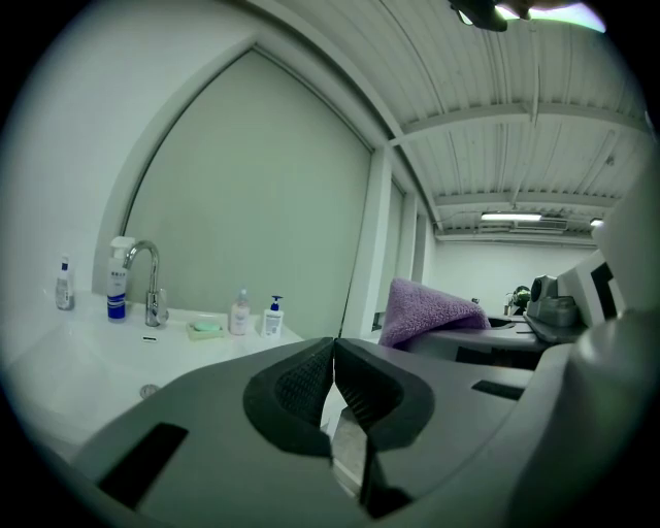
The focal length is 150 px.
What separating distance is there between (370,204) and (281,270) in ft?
3.406

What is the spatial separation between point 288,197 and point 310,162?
12.88 inches

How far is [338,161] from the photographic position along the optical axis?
112.6 centimetres

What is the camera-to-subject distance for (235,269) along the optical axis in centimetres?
68.6

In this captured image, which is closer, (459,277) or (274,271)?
(274,271)

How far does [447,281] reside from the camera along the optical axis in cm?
319.6

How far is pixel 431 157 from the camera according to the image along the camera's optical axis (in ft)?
5.286

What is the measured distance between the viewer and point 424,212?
2590 mm

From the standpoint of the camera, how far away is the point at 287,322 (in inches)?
36.35

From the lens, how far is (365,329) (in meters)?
1.284

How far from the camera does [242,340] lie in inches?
17.99

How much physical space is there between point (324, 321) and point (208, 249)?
3.011 feet

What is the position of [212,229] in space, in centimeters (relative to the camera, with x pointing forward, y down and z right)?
(59.4, -14.8, -53.0)

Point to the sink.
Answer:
[72,362]

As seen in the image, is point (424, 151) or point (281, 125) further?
point (424, 151)

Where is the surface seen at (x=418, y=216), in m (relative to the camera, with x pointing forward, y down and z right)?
(2.716, -0.897, 1.696)

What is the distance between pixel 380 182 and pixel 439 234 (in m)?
2.920

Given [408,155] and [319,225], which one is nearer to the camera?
[319,225]
